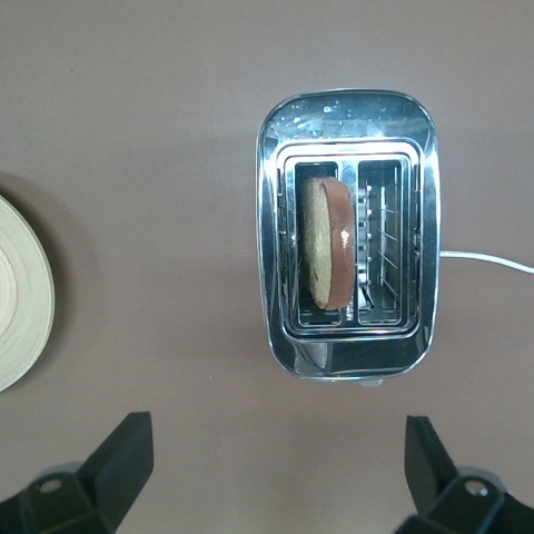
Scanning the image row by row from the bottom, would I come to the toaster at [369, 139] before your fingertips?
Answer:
no
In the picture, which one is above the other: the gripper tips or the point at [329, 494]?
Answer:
the gripper tips
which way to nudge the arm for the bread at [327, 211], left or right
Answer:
right
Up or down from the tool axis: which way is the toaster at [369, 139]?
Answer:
up
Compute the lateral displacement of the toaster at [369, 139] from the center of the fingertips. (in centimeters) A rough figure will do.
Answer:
6 right
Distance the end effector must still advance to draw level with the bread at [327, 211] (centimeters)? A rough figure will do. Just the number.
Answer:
16
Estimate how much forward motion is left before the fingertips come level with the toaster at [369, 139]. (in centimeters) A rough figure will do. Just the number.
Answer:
20
